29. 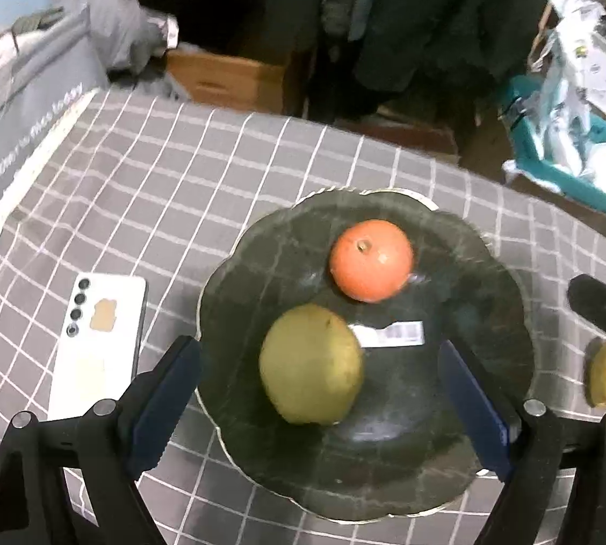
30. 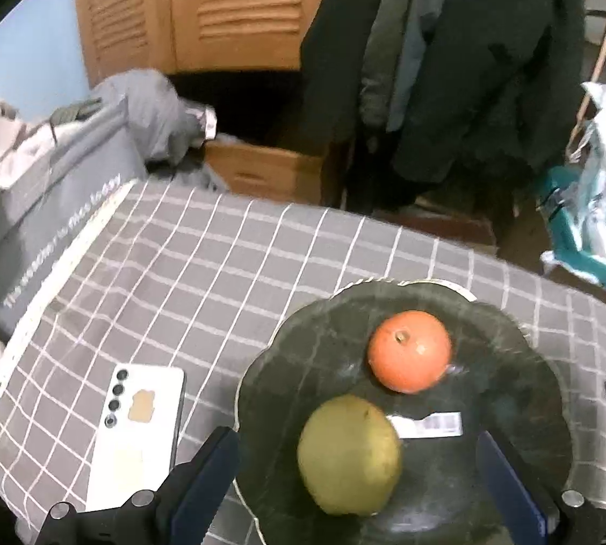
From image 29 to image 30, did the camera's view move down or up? up
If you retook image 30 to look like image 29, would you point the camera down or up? down
